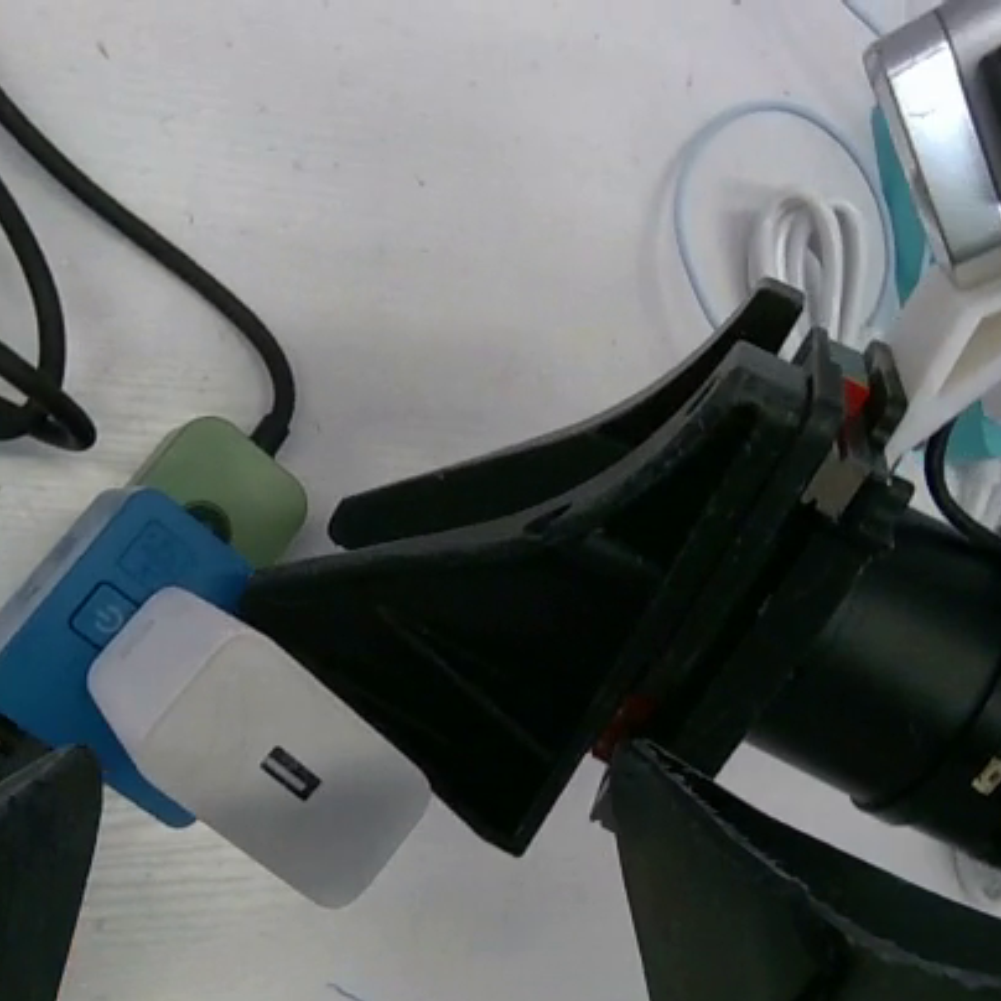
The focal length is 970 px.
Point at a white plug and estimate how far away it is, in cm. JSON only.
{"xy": [214, 712], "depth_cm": 15.9}
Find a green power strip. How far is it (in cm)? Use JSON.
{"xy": [209, 469], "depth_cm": 28.1}
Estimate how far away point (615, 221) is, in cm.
36.0
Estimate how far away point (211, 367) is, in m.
0.307
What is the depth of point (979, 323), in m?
0.148
